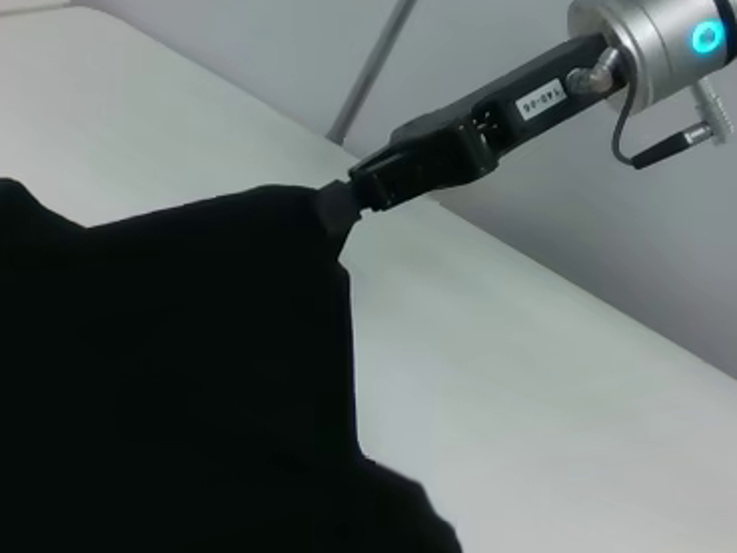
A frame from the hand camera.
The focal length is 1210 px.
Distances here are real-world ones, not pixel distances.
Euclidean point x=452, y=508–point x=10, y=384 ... 7.3 in.
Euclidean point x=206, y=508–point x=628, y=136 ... 19.3 in.
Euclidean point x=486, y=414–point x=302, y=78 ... 13.6 in.
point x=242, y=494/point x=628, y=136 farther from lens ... Point x=628, y=136.
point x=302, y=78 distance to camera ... 33.1 in.
